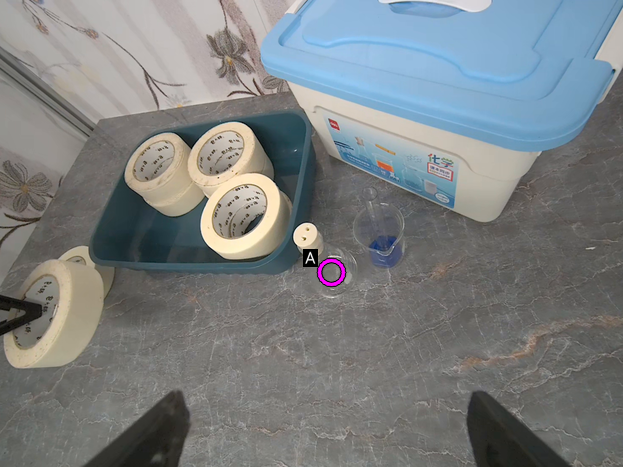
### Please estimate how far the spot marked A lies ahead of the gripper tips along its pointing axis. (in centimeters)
27.4

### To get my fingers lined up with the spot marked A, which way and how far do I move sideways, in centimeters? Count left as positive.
-0.6

